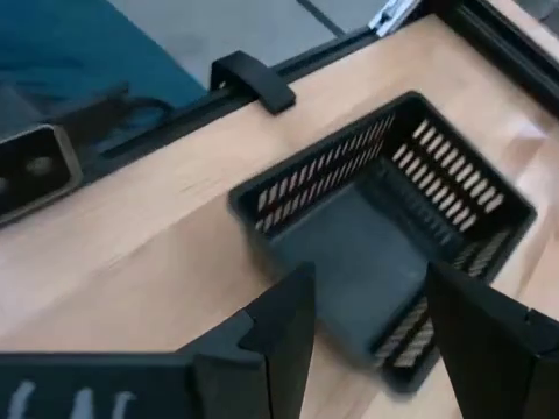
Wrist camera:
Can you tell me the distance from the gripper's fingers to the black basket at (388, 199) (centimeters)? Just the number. 15.7
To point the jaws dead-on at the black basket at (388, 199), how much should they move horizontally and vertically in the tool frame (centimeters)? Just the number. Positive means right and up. 2.5, -2.9
